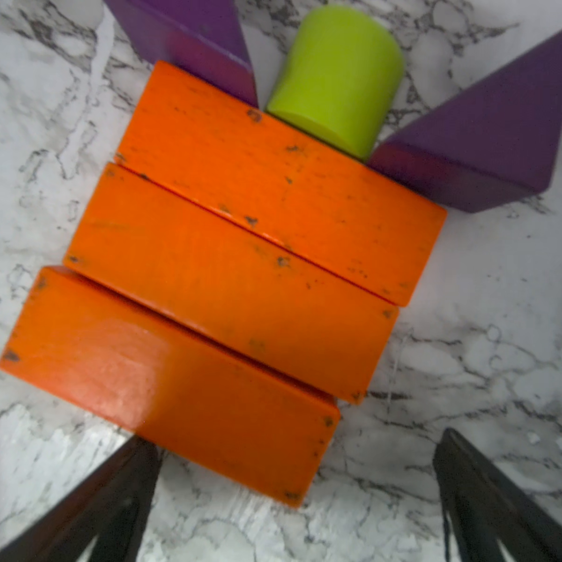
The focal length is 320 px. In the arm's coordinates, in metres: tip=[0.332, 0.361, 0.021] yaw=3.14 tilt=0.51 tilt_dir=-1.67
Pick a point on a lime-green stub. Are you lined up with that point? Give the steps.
Lime-green stub: at (335, 78)
Where the gripper would land: (302, 455)
Gap right in the picture ≈ 0.007 m
Gap up in the picture ≈ 0.099 m
Picture right, in the arm's axes = (cos(yaw), sin(yaw)) = (cos(3.14), sin(3.14)) = (-1.000, 0.002)
Picture up, in the arm's axes = (-sin(yaw), cos(yaw)) = (-0.002, -1.000)
Move = gap right × picture right + gap up × picture up = 0.007 × (-1.000, 0.002) + 0.099 × (-0.002, -1.000) = (-0.007, -0.099) m
Target = tip + move = (0.332, 0.361) + (-0.007, -0.099) = (0.325, 0.262) m
Length of the move = √((-0.007)² + (-0.099)²) = 0.099 m
Lined up (within 0.02 m)? 0.099 ≥ 0.02, so no
